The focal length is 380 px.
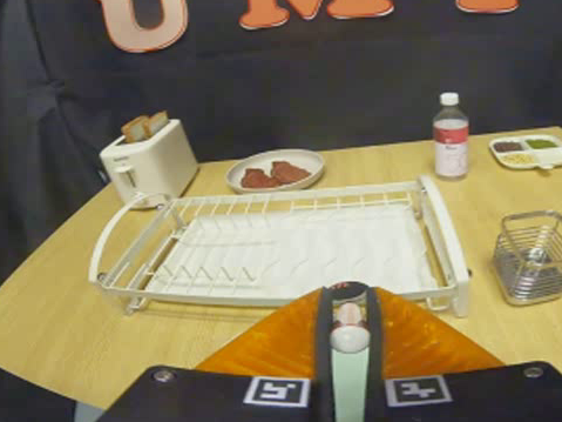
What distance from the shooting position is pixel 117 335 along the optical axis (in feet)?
1.383

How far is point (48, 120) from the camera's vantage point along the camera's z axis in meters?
0.897

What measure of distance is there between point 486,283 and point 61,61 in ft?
3.583

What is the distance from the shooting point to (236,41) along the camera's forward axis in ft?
2.476

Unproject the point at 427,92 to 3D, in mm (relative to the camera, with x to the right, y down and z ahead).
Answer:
(312, -288, 742)

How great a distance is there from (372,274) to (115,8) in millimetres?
872

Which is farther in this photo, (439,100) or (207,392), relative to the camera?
(439,100)

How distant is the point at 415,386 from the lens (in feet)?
0.249

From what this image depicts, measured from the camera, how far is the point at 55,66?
848mm

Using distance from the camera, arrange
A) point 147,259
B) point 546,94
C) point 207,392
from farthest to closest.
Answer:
point 546,94 → point 147,259 → point 207,392

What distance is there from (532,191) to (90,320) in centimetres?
69.2

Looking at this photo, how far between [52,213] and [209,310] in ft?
2.557

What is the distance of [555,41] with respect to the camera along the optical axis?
1.974ft

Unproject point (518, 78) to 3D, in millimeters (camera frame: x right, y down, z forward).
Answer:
(515, -323, 676)

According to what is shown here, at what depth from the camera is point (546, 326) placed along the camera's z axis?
0.317m

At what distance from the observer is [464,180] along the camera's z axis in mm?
614
